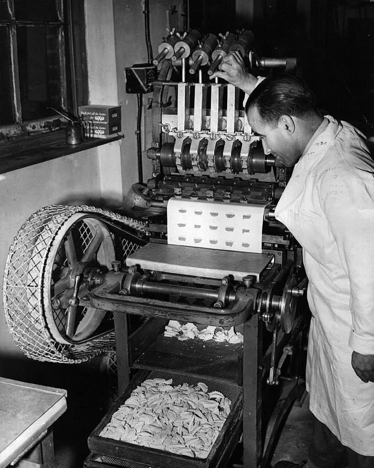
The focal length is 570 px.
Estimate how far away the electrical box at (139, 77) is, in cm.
279.7
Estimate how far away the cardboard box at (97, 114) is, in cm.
282.8
